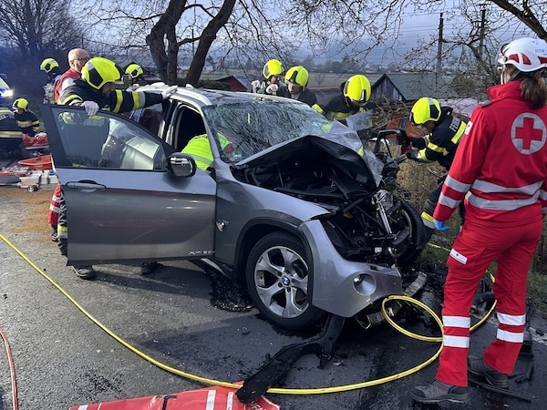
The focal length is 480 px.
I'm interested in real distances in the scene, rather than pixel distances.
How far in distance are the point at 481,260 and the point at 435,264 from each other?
228 centimetres

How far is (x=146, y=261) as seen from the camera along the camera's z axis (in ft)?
13.2

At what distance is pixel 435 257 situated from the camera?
5217mm

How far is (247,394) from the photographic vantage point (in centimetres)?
278

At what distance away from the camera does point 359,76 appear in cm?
631

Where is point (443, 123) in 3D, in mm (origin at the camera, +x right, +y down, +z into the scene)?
(1542, -740, 4283)

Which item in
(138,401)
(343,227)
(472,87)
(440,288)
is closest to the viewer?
(138,401)

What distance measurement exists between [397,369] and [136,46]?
33.0 ft

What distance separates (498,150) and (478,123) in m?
0.20

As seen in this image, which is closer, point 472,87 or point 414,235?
point 414,235

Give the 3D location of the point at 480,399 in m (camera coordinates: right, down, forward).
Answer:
(1.31, 1.23, 2.97)

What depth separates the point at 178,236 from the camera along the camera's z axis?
401 centimetres

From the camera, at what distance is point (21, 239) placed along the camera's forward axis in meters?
5.87

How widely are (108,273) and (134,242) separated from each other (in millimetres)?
1132

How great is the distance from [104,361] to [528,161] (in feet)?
10.0

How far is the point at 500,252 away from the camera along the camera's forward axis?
2868 mm

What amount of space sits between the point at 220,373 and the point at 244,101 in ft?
8.44

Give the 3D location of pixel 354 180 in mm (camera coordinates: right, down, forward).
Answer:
(692, -207, 4085)

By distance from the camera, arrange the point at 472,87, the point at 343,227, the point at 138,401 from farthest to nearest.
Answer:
the point at 472,87, the point at 343,227, the point at 138,401

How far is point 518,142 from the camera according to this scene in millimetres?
2690

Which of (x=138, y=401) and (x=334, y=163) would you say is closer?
(x=138, y=401)

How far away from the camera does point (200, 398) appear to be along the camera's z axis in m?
2.78
